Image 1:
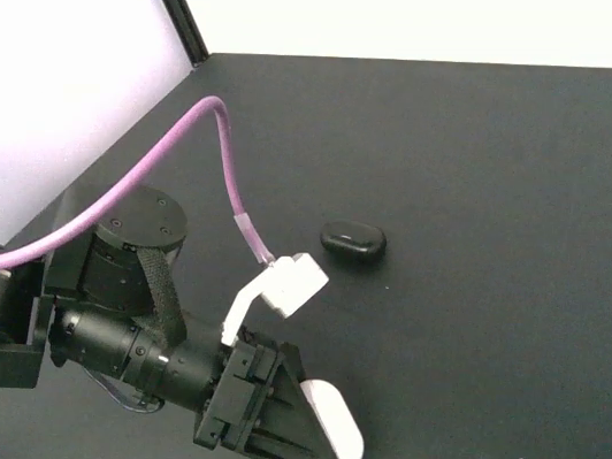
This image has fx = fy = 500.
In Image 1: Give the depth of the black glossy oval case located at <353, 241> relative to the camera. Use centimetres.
47.3 cm
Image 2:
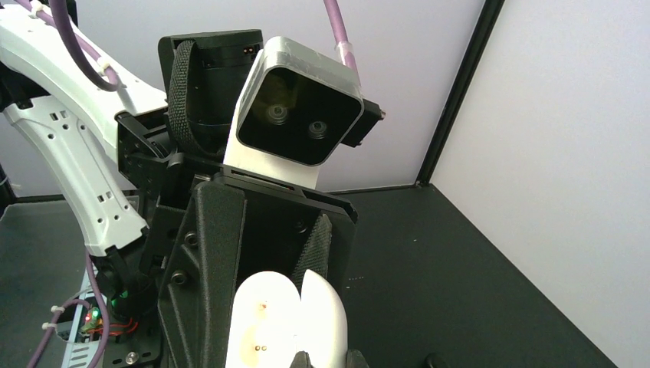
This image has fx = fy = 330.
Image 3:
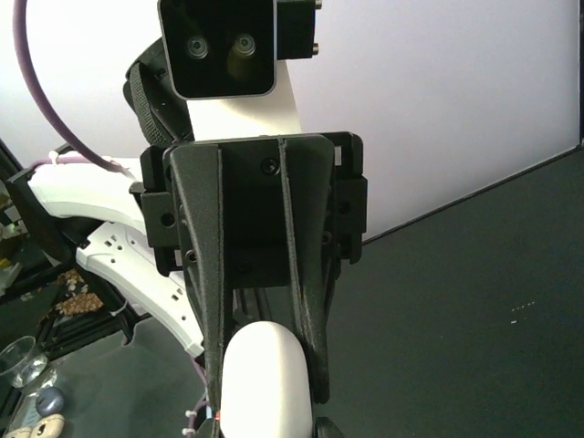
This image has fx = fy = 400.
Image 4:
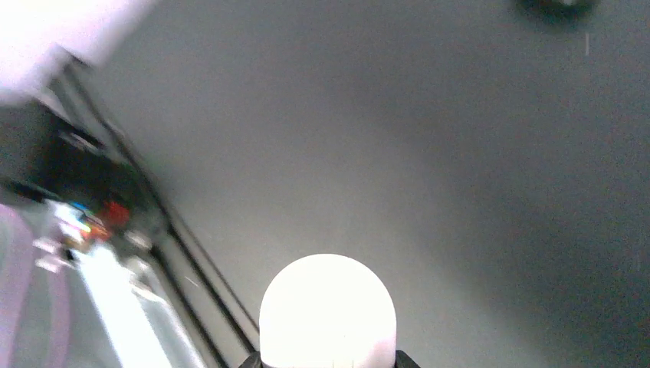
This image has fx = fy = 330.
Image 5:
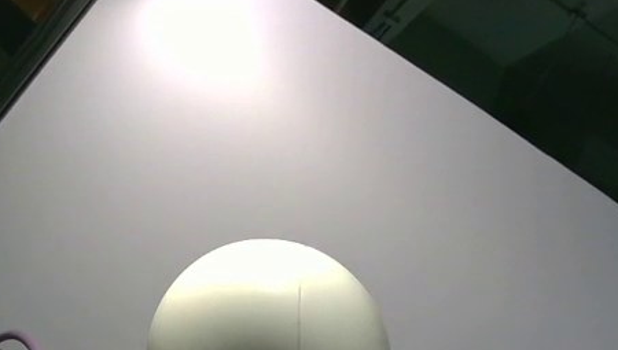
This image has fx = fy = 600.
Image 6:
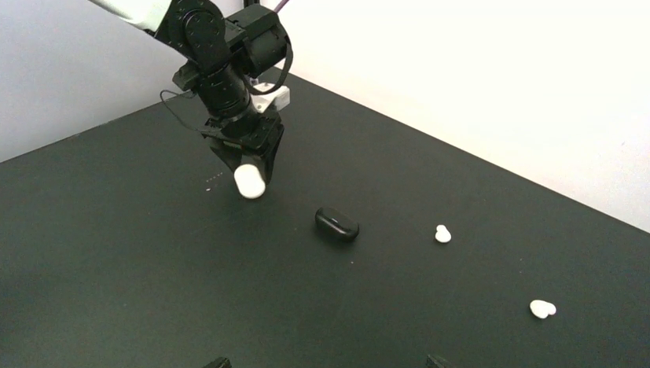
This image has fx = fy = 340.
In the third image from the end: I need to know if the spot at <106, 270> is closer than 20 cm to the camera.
no
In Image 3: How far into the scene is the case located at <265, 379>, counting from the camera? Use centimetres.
9.8 cm
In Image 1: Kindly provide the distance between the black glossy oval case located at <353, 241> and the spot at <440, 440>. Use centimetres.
18.6 cm
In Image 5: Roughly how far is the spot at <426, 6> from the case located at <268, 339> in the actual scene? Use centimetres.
328.4 cm
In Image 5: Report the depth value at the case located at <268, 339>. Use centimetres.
8.7 cm
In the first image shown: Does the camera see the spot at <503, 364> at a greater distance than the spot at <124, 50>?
no
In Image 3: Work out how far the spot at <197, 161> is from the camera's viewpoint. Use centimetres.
14.1 cm
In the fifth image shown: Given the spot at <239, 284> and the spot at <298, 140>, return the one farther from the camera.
the spot at <298, 140>
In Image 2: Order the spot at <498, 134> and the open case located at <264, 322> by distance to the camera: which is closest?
the open case located at <264, 322>
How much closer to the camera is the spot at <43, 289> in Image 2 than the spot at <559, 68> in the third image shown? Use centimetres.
24.9 cm
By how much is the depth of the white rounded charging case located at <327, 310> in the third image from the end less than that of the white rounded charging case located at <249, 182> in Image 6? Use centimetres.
41.0 cm
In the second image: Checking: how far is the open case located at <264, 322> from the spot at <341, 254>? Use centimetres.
5.2 cm
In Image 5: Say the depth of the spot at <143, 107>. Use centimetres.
71.8 cm
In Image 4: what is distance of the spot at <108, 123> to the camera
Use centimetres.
43.4 cm
